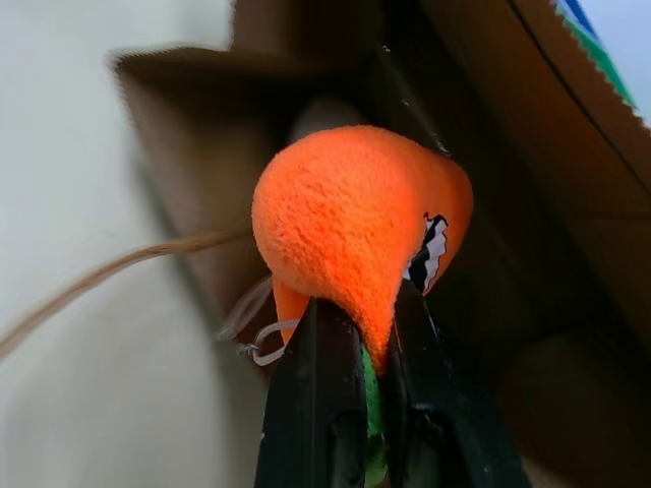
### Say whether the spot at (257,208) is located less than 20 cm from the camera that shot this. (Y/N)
Y

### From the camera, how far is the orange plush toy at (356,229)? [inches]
2.8 in

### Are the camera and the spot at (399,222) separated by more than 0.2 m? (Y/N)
N

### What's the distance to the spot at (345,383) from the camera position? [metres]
0.060 m

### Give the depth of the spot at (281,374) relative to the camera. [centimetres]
6.4 cm

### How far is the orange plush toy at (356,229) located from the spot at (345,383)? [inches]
1.0 in

